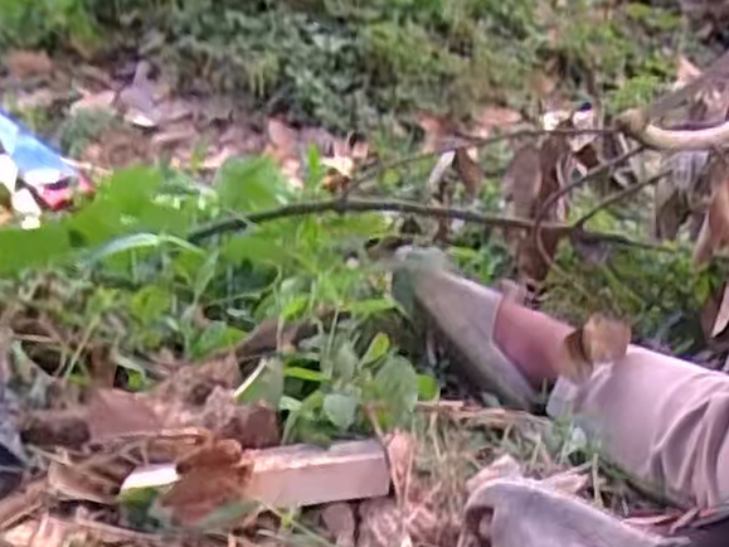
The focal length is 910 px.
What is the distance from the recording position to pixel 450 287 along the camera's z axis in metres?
1.15

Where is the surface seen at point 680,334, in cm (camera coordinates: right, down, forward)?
(37.7, 7.2, 103.2)

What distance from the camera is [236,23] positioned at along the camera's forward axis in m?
2.64

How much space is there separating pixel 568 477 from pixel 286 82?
1.64m

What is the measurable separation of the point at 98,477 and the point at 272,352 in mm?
206

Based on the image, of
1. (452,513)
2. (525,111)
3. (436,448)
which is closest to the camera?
(452,513)

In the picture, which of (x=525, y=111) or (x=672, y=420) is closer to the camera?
(x=672, y=420)

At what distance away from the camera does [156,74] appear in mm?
2519

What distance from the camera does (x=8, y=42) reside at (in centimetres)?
272.3

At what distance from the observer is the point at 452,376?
1.13 m

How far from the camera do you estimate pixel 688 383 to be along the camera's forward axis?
0.86m

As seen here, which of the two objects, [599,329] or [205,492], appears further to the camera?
[599,329]

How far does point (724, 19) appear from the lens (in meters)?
2.46

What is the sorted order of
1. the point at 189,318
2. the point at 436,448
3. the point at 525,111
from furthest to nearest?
the point at 525,111 > the point at 189,318 > the point at 436,448

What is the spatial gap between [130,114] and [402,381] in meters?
1.64

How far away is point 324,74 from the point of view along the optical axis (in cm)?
230.9

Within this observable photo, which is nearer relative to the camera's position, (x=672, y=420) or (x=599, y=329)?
(x=672, y=420)

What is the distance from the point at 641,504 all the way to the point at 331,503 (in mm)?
292

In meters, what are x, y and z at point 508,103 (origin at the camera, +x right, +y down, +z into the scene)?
(0.353, -0.401, 2.189)

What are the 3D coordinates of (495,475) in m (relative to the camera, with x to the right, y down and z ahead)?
(0.124, 0.190, 0.834)

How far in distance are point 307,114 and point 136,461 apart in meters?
1.45

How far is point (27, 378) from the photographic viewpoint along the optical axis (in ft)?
3.55

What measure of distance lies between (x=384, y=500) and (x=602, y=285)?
0.57 m
